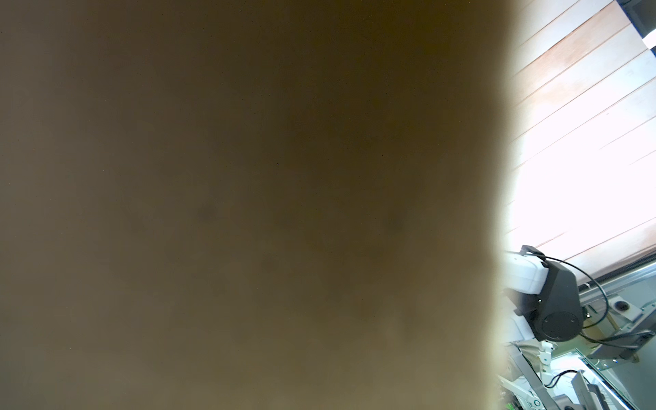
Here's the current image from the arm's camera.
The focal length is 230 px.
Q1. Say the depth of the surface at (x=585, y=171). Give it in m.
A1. 0.652 meters

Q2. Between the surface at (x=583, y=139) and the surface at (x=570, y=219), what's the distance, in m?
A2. 0.213 meters

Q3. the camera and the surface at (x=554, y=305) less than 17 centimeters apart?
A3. No

